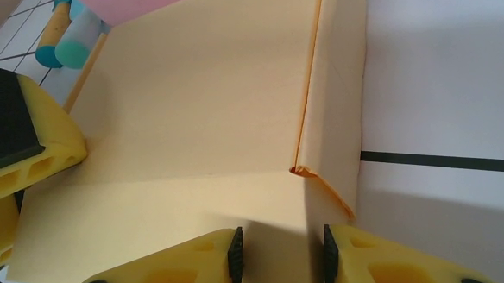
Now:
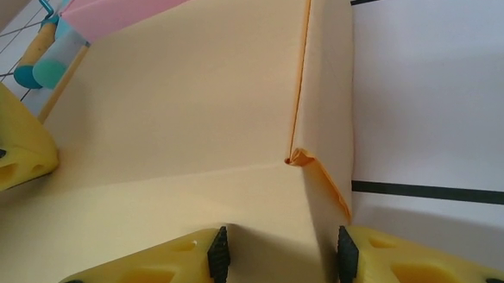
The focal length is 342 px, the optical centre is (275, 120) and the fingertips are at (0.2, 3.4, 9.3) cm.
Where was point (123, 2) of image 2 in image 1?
out of view
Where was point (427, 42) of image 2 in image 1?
[438, 17]
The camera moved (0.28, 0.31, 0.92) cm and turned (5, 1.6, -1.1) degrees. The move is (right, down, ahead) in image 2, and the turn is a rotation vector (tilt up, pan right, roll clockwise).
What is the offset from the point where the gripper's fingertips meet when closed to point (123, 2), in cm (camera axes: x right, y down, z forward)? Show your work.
Match in image 1: out of view, so can't triangulate
Depth ≈ 23.6 cm
Right of the camera = (x − centre x) × depth ÷ focal length = (123 − 275) × 23.6 ÷ 342 = -10.5 cm
Down from the camera = (y − centre y) × depth ÷ focal length = (2 − 120) × 23.6 ÷ 342 = -8.1 cm
Offset = (right, down, depth) − fingertips = (-10.5, -8.1, 23.6) − (0.2, 3.4, 9.3) = (-10.7, -11.5, 14.3) cm
Would closing now pinch that exact spot? no
